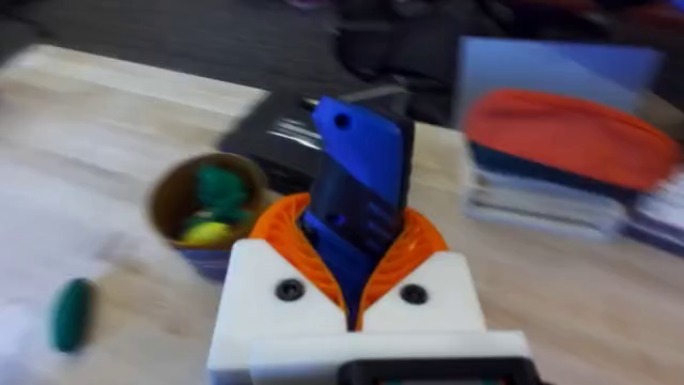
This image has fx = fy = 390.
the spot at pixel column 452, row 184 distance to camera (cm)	57.9
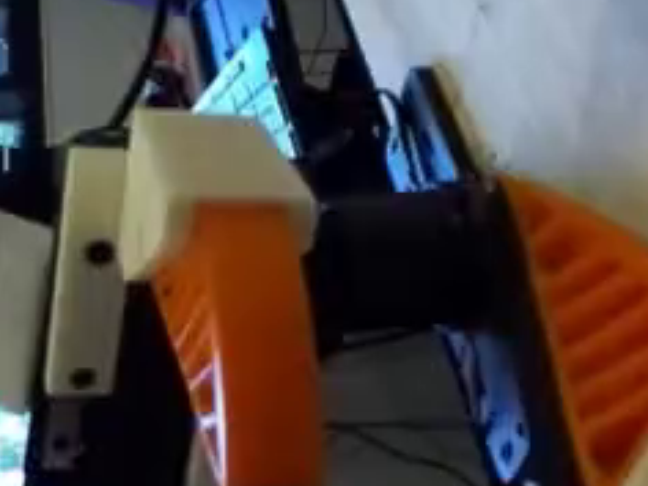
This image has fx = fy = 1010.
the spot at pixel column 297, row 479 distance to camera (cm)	18.4
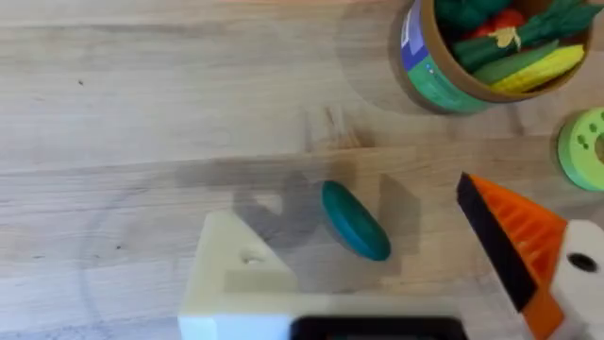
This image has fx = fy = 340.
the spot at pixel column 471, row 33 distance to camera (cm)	30.3
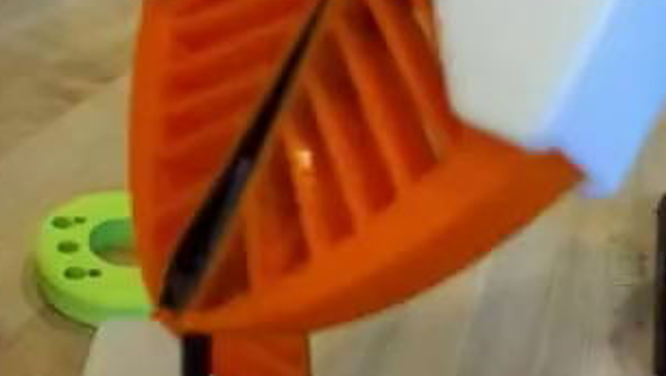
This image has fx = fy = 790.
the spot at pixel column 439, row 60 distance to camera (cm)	11.7
